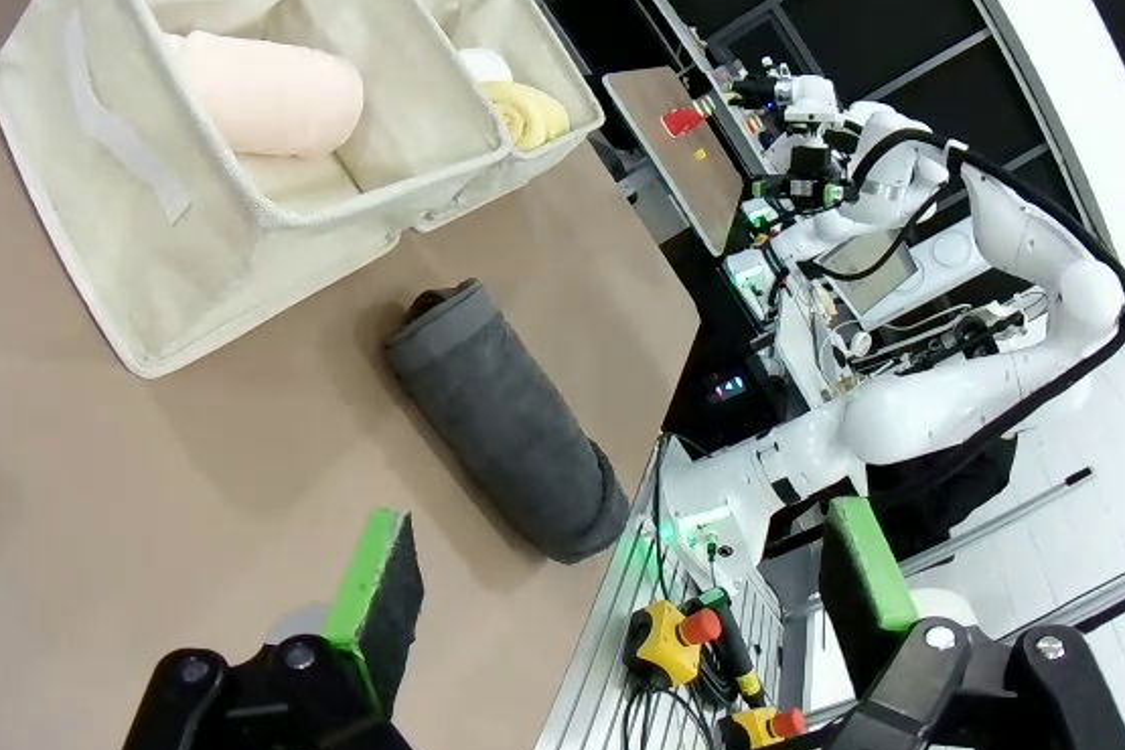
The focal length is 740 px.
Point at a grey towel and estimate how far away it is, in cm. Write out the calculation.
Pixel: (507, 448)
Edges: (459, 461), (557, 389)
Apparent span = √((557 − 459)² + (461 − 389)²) = 122 px
Actual span ≈ 8.6 cm
Depth = focal length × actual span / apparent span = 740 × 8.6 / 122 = 52.2 cm
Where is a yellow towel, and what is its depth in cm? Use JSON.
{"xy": [534, 116], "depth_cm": 60.1}
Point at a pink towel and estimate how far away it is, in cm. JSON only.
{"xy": [270, 96], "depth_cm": 41.5}
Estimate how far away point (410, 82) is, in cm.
51.2
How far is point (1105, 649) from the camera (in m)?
2.05
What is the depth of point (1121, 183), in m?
3.75
